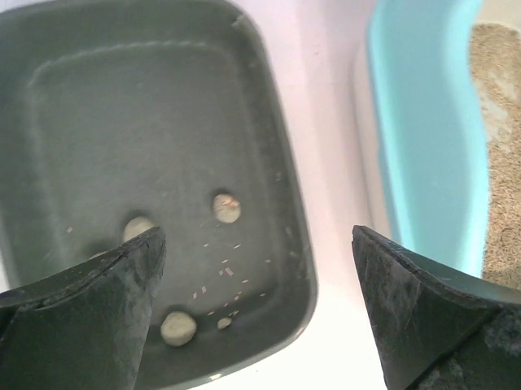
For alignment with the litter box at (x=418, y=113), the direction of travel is right.
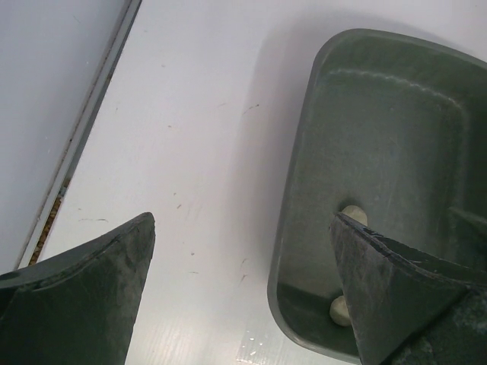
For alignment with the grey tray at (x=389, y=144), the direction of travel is right.
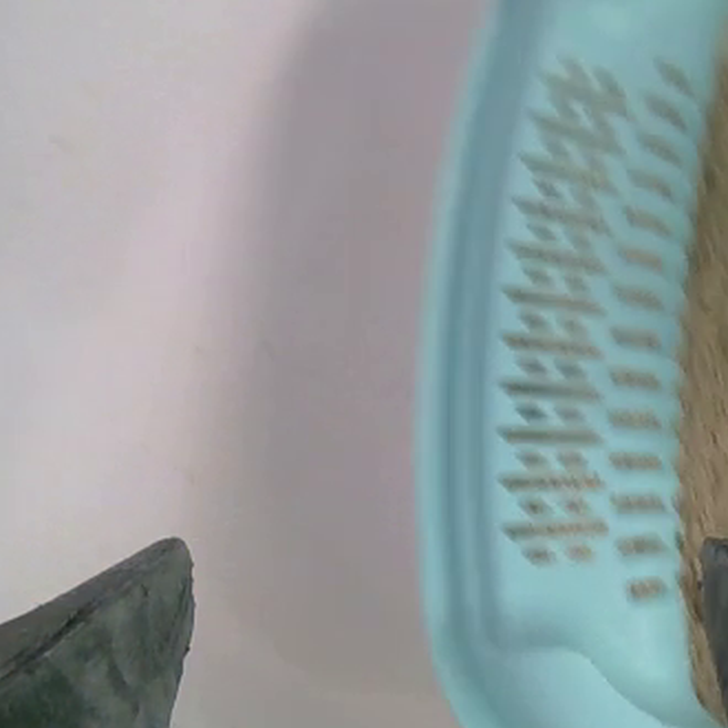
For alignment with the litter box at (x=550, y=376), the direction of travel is right.
